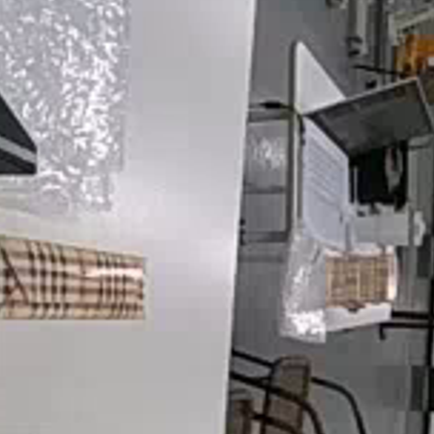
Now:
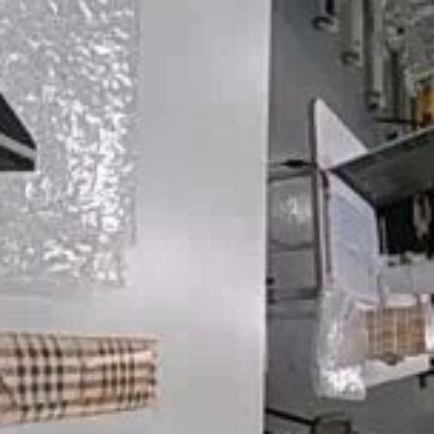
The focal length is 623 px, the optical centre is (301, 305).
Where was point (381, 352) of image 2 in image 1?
[343, 298]
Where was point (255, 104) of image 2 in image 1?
[239, 42]
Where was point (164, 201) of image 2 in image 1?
[147, 132]
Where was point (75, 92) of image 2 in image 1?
[71, 18]
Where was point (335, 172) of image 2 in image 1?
[312, 118]
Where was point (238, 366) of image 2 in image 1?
[209, 298]
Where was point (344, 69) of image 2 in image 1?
[327, 12]
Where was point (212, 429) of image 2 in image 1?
[182, 355]
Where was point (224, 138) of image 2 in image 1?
[207, 74]
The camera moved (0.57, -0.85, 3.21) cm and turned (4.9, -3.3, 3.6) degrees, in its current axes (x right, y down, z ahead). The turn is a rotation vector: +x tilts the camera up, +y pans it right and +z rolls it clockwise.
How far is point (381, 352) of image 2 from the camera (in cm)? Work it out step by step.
Same point in image 1: (343, 298)
Lens distortion: small
Without the rotation = (343, 298) rotated by (-4.9, 3.3, -3.6) degrees = (381, 348)
Parallax in y = 348 − 352 = -4 px, too small to triangulate
Estimated depth ≈ 133.7 cm
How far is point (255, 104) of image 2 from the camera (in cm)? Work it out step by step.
Same point in image 1: (239, 42)
Lens distortion: small
Without the rotation = (239, 42) rotated by (-4.9, 3.3, -3.6) degrees = (262, 107)
Parallax in x = 262 − 255 = 7 px, too small to triangulate
Estimated depth ≈ 67.9 cm
